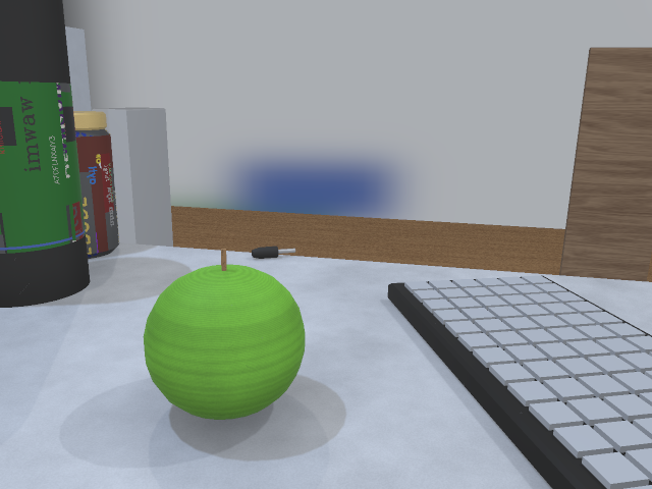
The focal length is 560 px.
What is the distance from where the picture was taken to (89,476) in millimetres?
224

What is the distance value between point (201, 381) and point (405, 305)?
0.185 meters

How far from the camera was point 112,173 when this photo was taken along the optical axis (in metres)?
0.520

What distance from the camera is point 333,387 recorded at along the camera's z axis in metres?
0.295

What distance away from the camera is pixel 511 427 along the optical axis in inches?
9.74

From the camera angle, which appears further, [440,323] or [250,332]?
[440,323]

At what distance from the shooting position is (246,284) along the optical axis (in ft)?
0.814

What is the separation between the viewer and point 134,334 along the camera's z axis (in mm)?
355

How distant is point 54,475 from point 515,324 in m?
0.257

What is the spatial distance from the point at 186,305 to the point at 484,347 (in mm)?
167

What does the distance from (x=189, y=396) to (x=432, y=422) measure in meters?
0.114

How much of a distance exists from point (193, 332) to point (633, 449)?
18.5 cm

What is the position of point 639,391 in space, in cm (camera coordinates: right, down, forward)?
(14.9, 7.0, 26.5)

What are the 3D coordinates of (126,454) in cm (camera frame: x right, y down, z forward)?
(-8.5, 9.0, 23.7)

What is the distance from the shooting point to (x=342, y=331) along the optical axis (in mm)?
365

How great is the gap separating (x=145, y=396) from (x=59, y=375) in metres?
0.057

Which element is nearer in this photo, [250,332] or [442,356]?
[250,332]

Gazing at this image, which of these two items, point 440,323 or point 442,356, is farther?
point 440,323

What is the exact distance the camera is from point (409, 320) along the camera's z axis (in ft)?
1.237

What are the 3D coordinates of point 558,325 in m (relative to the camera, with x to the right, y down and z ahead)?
(0.142, 0.049, 0.338)

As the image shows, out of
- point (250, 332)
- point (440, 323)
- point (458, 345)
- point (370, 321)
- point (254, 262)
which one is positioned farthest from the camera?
point (254, 262)

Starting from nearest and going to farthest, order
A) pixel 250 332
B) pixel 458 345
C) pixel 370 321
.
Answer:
pixel 250 332 < pixel 458 345 < pixel 370 321

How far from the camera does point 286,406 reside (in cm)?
27.6
